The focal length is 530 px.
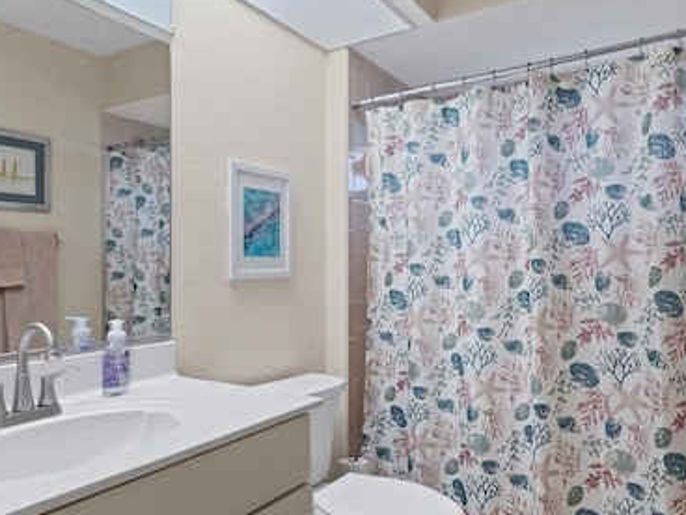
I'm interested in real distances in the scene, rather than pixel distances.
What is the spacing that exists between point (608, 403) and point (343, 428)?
3.32 feet

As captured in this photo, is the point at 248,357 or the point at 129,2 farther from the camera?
the point at 248,357

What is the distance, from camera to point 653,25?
1931 mm

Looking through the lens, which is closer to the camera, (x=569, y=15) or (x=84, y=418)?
(x=84, y=418)

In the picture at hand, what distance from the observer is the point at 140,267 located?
1.52 m

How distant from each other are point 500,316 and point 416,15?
1105 millimetres

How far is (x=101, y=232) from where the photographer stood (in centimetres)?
144

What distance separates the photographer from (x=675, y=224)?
1.56 metres

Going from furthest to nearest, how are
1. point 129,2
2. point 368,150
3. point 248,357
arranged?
point 368,150 → point 248,357 → point 129,2

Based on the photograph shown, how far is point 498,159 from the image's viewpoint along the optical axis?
188 centimetres

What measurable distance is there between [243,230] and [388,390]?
0.87 metres

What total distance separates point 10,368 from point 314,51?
157 centimetres

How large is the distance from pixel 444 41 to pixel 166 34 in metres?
1.08

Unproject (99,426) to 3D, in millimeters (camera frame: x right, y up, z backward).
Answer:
(-518, -363, -1152)

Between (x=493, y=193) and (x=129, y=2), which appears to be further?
(x=493, y=193)

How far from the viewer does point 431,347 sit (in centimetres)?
203

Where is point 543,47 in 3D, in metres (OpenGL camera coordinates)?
(0.82, 0.85, -2.16)

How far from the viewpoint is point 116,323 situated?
142cm

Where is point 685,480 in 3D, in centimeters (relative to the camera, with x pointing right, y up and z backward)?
(103, -67, -154)

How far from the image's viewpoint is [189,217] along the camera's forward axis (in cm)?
165

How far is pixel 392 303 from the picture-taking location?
6.94 feet

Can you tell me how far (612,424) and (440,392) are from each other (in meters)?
0.60

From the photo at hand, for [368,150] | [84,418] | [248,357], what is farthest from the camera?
[368,150]
